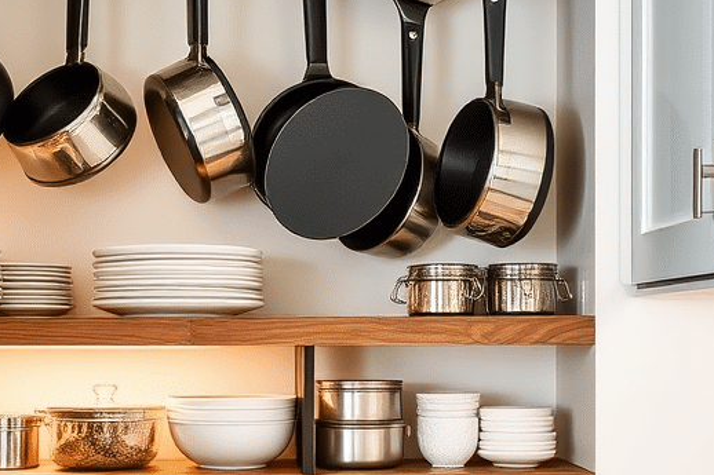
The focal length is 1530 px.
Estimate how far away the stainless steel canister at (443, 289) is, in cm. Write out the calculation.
Endpoints: (391, 291), (484, 289)
Real size ≈ 13.7 cm
Apparent size = √((484 - 391)² + (291 - 289)²) = 93 px
Depth = focal length · real size / apparent size = 1530 · 13.7 / 93 = 225.4 cm
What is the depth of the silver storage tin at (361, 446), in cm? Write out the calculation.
Endpoints: (316, 444), (403, 443)
Real size ≈ 12.7 cm
Apparent size = √((403 - 316)² + (444 - 443)²) = 87 px
Depth = focal length · real size / apparent size = 1530 · 12.7 / 87 = 223.3 cm
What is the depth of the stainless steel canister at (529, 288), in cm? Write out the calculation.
Endpoints: (486, 288), (570, 288)
Real size ≈ 12.2 cm
Apparent size = 570 - 486 = 84 px
Depth = focal length · real size / apparent size = 1530 · 12.2 / 84 = 222.2 cm
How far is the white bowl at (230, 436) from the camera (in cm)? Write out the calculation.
Endpoints: (170, 433), (294, 435)
Real size ≈ 17.8 cm
Apparent size = √((294 - 170)² + (435 - 433)²) = 124 px
Depth = focal length · real size / apparent size = 1530 · 17.8 / 124 = 219.6 cm
